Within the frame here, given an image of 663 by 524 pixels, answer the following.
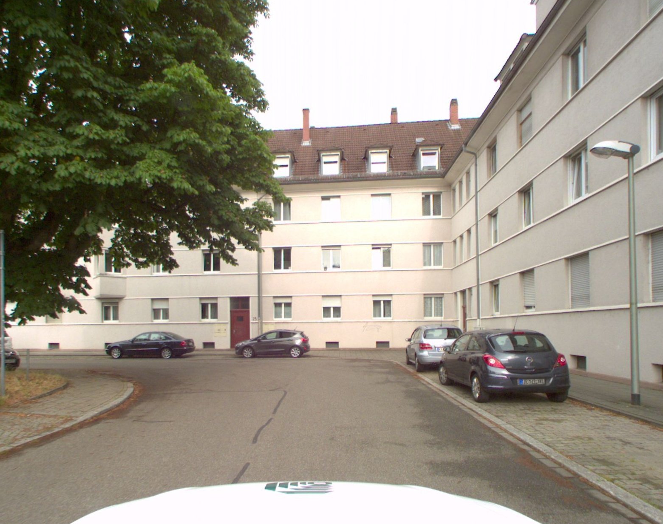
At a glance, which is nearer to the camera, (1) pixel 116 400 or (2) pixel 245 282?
(1) pixel 116 400

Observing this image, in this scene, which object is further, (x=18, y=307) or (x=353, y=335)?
(x=353, y=335)

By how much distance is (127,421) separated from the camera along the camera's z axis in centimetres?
657

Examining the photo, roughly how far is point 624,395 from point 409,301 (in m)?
16.8

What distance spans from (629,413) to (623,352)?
12.8ft

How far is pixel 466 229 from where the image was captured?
2297 cm

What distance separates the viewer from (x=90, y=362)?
18145 mm

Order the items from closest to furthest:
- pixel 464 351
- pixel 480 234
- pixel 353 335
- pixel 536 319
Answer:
pixel 464 351, pixel 536 319, pixel 480 234, pixel 353 335

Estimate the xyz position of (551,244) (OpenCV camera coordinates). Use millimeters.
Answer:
(6833, -463, 13958)

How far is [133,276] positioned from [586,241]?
23839 millimetres

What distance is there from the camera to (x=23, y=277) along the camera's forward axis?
32.5 feet

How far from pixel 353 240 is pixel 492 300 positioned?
9.34m

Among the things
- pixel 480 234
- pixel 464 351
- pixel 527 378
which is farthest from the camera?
pixel 480 234

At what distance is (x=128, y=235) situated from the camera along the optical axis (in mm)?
14804

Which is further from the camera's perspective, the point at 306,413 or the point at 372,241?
the point at 372,241

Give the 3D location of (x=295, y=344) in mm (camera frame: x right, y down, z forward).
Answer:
(-1905, 4204, 20773)

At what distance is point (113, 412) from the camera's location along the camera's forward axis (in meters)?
7.46

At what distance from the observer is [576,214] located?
1260 centimetres

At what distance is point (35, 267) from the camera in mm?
10295

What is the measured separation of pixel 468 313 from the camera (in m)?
22.0

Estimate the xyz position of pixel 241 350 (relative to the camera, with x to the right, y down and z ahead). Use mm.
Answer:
(-4761, 4538, 20835)

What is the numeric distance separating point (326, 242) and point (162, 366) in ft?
42.6

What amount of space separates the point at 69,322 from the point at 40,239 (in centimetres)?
1772
